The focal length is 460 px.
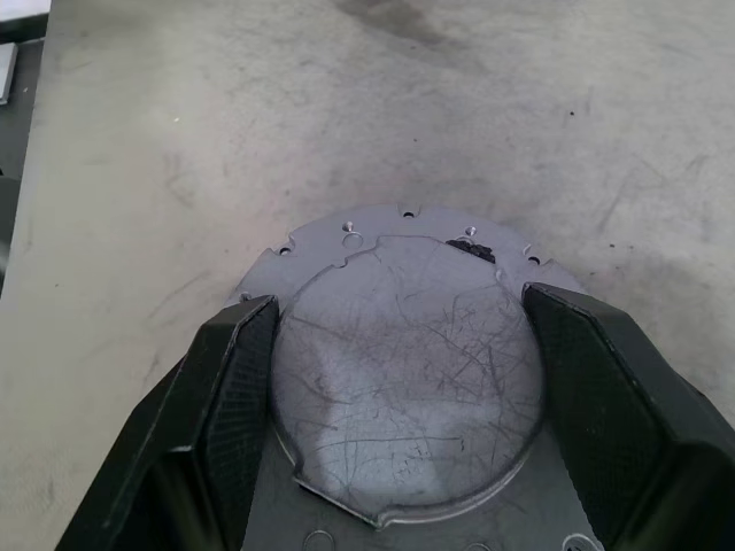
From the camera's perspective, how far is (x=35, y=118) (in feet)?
0.57

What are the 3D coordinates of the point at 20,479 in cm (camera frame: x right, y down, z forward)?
(-7.8, 4.7, 10.2)

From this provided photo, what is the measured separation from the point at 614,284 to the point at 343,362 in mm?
82

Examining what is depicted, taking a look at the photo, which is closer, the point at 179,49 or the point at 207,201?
the point at 207,201

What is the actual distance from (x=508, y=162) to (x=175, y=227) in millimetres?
110

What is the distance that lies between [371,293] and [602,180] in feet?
0.30

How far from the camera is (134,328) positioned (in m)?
0.12

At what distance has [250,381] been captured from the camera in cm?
8.2

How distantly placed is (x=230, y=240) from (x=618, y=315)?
106mm

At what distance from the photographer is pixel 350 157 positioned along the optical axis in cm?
15.5

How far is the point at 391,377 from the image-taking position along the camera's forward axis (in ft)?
0.30

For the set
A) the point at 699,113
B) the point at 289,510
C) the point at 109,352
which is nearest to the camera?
the point at 289,510

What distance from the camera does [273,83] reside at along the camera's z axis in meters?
0.17

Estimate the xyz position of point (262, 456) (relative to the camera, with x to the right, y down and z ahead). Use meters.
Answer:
(-0.019, 0.035, 0.086)

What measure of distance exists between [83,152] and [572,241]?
16.9 cm

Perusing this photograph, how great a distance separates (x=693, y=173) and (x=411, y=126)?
92 mm

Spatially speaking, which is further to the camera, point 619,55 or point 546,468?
point 619,55

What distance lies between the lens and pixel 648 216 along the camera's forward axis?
5.37 inches

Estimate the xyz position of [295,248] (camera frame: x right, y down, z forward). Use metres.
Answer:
(-0.017, -0.007, 0.113)

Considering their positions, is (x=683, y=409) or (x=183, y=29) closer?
(x=683, y=409)

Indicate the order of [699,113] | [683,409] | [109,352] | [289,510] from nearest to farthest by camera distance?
[683,409]
[289,510]
[109,352]
[699,113]

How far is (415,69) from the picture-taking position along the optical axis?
0.17m

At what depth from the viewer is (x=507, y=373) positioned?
93 millimetres
